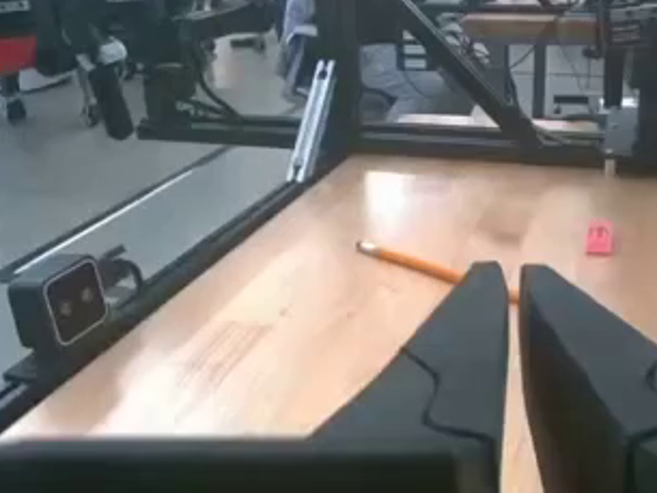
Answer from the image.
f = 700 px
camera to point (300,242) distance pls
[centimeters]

About 59.8 cm

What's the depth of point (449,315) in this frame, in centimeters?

About 8.2 cm

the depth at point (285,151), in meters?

About 0.873 m

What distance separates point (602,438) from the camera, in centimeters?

About 6.3 cm

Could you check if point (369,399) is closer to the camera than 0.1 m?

Yes

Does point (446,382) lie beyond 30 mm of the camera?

Yes

